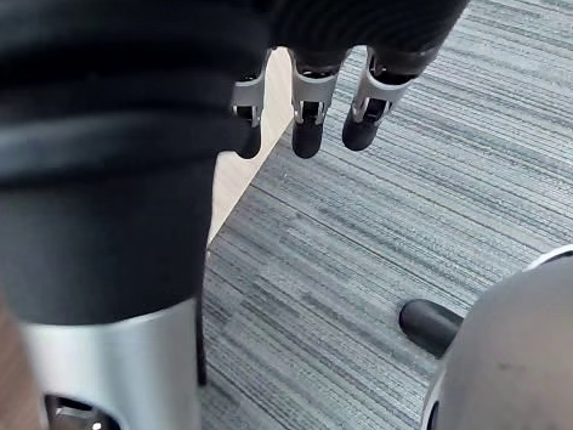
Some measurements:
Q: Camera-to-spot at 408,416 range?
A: 536 millimetres
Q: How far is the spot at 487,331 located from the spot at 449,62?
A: 663 millimetres
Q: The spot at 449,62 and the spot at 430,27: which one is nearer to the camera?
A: The spot at 430,27
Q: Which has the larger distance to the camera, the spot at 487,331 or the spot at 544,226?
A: The spot at 544,226
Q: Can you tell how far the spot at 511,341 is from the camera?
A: 126 millimetres
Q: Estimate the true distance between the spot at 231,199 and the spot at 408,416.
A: 458 millimetres
